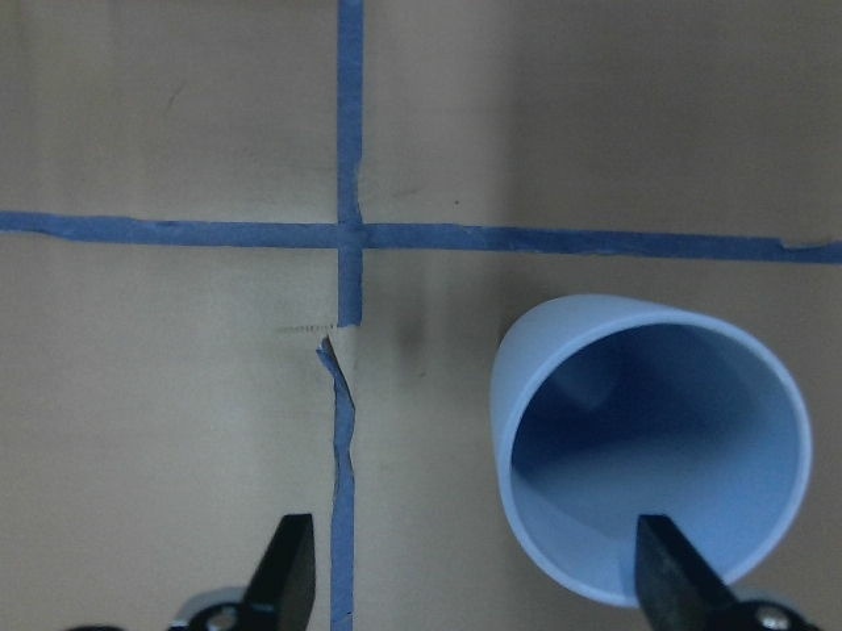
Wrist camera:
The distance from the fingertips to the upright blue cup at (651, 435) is 0.099 meters.
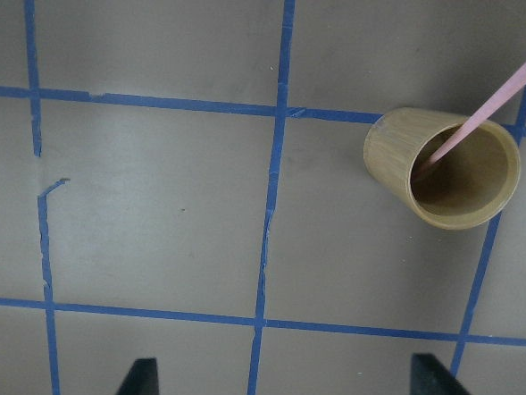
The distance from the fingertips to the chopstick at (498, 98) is 0.203 meters.
